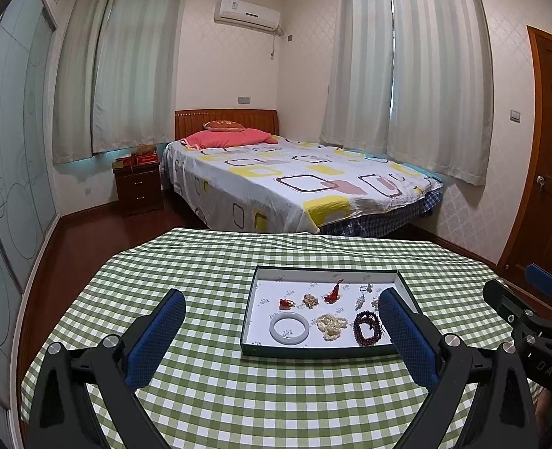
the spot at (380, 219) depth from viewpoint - 1030mm
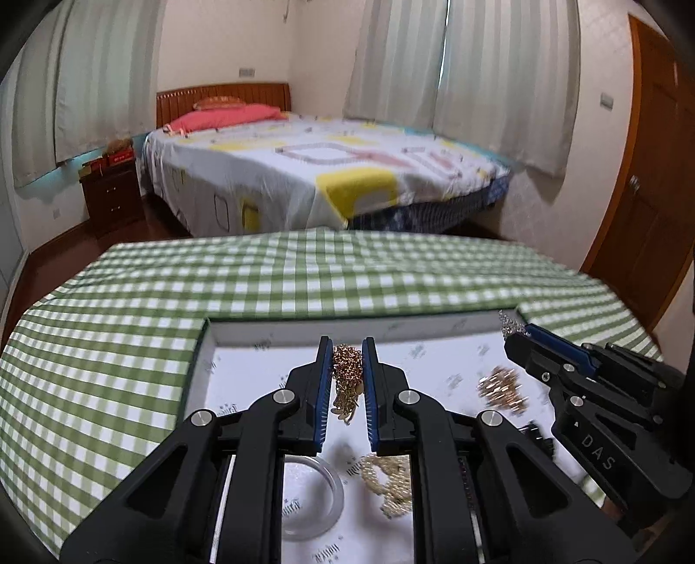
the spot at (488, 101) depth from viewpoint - 1131mm
